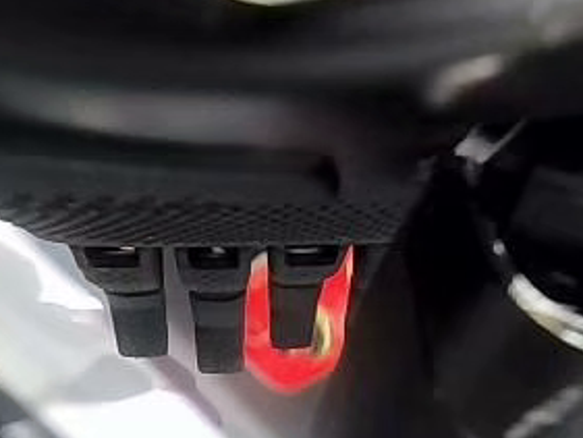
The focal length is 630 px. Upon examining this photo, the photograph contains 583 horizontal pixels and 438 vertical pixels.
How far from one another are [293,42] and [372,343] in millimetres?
29

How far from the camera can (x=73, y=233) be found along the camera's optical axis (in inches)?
3.20

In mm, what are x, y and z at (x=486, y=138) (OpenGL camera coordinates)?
(17, 7, -60)

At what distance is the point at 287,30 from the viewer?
48mm

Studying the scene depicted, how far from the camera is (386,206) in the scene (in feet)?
0.24

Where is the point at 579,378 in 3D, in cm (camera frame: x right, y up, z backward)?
(2.2, -1.2, -4.7)

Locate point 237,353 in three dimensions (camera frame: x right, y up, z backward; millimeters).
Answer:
(-14, -34, -155)

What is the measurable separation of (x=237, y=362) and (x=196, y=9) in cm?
12.1

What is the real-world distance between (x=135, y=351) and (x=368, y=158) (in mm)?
111

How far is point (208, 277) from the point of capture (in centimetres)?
12.8

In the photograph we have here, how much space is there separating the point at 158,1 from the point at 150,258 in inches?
3.09

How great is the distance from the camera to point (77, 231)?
0.08 m

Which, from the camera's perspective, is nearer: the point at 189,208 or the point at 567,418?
the point at 567,418

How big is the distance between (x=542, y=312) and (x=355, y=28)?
0.03m

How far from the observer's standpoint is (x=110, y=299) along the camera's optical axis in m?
0.14

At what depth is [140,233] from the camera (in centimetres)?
8.2

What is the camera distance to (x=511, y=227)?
0.194 ft

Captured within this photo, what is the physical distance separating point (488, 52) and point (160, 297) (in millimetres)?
106

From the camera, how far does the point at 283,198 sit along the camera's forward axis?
0.226 ft
